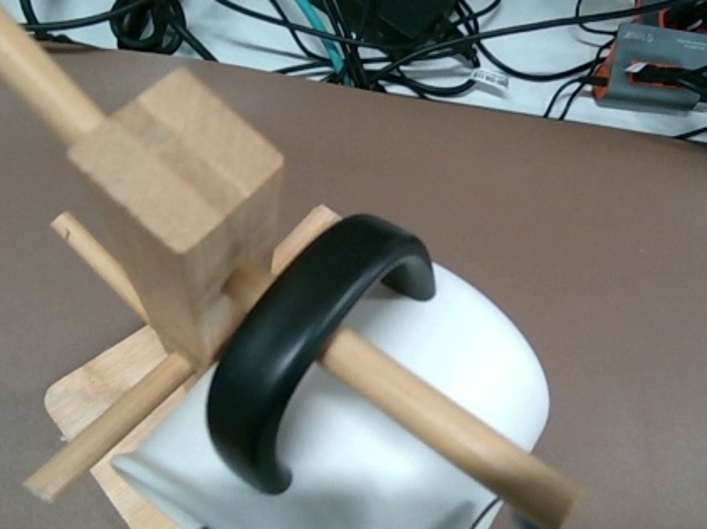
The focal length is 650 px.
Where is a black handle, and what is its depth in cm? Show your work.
Position in the image: (363, 251)
Edges: (223, 458), (398, 228)
Size in the image = √((398 - 223)² + (458 - 228)²) = 289 px
True size ≈ 5.2 cm
Distance from the camera = focal length × true size / size in the image = 650 × 5.2 / 289 = 11.7 cm
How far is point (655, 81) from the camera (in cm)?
56.3
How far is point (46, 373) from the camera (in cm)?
40.3
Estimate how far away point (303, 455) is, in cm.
14.2
